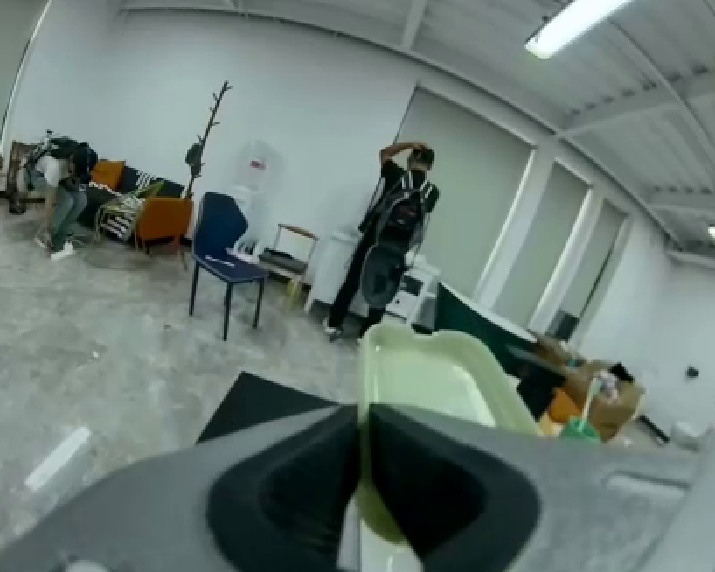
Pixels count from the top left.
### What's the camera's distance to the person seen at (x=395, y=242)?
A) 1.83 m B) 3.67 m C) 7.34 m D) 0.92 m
A

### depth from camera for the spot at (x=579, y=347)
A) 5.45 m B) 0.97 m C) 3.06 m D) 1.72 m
C

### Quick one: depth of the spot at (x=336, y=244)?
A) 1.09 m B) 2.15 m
B

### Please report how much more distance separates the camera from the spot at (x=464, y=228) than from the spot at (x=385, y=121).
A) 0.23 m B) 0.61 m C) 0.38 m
C

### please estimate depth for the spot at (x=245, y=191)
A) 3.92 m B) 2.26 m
B

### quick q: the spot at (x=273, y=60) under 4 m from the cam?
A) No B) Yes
B

